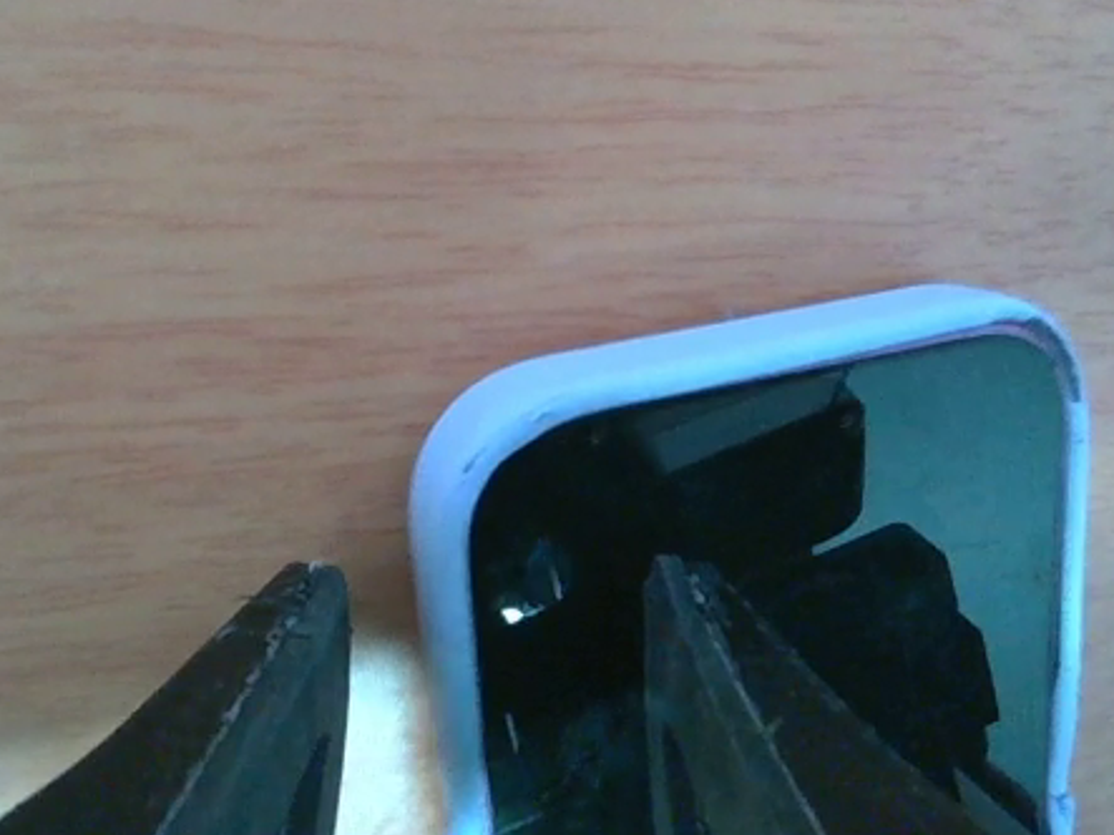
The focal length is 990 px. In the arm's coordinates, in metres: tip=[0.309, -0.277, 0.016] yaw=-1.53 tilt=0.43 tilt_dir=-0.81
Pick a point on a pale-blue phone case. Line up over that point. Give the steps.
Pale-blue phone case: at (441, 506)
Spot straight below the gripper: (496, 620)
Gap right in the picture: about -0.006 m
Gap up in the picture: about 0.014 m
Picture right, in the arm's axes = (cos(yaw), sin(yaw)) = (cos(-1.53), sin(-1.53)) = (0.041, -0.999)
Picture up, in the arm's axes = (-sin(yaw), cos(yaw)) = (0.999, 0.041)
Move = gap right * picture right + gap up * picture up = -0.006 * (0.041, -0.999) + 0.014 * (0.999, 0.041) = (0.014, 0.007) m
New position = tip + move = (0.309, -0.277) + (0.014, 0.007) = (0.323, -0.270) m
Distance to move = sqrt(0.014^2 + 0.007^2) = 0.016 m
Lined up before the move (within 0.02 m)? 0.016 < 0.02, so yes
